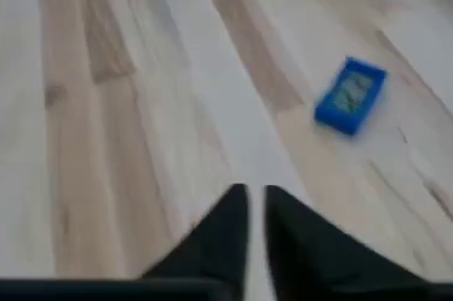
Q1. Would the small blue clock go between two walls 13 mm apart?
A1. Nope

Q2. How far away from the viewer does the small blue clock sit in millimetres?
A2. 297 mm

